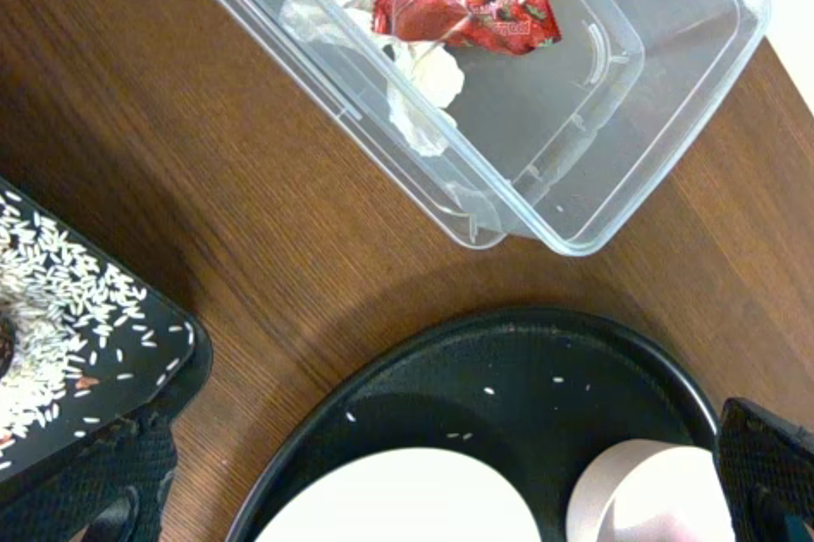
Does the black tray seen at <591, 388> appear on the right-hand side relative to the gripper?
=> Yes.
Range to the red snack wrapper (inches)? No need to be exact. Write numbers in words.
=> Twelve inches.
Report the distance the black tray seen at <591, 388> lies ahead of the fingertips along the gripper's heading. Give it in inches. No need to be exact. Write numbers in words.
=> Nine inches.
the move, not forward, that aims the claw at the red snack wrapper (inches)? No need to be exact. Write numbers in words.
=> Zero inches right; two inches up.
